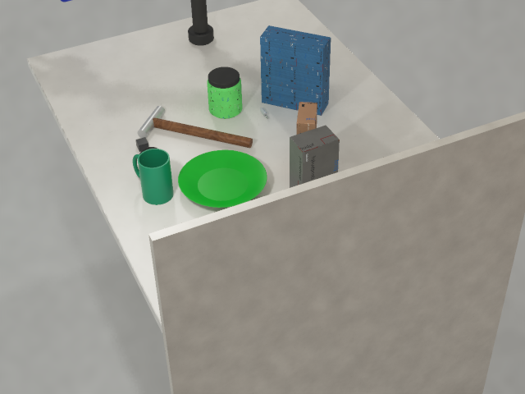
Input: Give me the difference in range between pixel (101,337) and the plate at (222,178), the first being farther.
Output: About 1.6 feet.
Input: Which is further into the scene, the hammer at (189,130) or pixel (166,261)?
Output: The hammer at (189,130) is the more distant one.
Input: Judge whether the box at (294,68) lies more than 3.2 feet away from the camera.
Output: yes
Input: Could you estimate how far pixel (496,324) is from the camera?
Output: Estimated at 7.5 feet.
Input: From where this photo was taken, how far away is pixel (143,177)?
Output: Maybe 6.8 feet.
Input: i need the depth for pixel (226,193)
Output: Looks like 7.0 feet.
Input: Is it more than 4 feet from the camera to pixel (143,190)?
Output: yes
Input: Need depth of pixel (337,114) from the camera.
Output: Looks like 7.7 feet.
